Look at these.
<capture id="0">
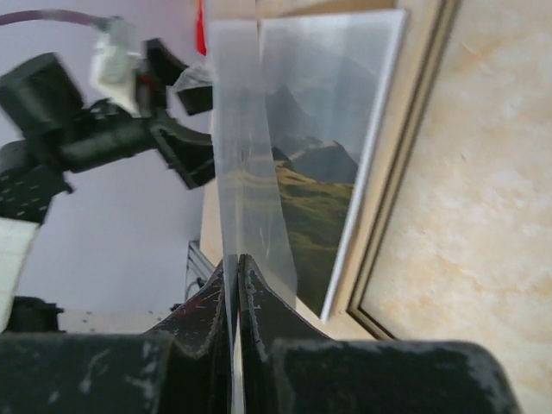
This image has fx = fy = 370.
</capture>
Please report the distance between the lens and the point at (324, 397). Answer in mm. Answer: 30
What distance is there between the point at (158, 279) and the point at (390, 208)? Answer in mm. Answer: 699
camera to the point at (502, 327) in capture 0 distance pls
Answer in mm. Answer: 337
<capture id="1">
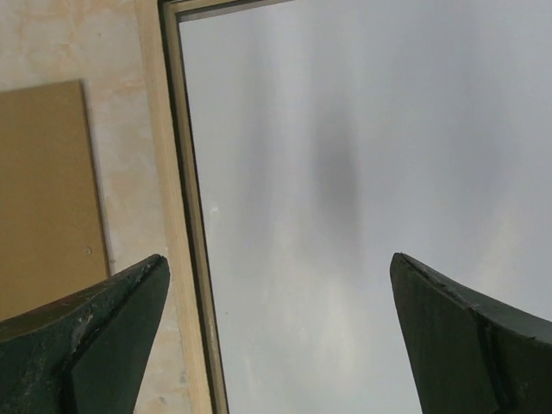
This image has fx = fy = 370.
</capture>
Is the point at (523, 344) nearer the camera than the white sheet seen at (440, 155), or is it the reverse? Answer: point at (523, 344)
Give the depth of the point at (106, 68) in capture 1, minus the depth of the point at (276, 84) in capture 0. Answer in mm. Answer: -346
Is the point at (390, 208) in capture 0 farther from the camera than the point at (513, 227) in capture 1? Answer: yep
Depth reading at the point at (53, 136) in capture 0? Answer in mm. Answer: 370
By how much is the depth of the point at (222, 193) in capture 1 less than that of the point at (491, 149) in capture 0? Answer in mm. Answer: 89
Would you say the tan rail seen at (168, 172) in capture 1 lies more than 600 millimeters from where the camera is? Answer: nope
